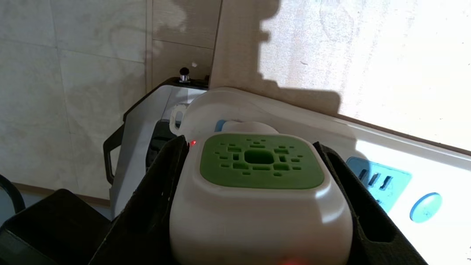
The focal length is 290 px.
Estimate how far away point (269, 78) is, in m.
0.163
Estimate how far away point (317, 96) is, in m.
0.164
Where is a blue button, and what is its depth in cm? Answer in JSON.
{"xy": [427, 206], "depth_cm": 17.3}
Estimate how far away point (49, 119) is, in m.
1.172
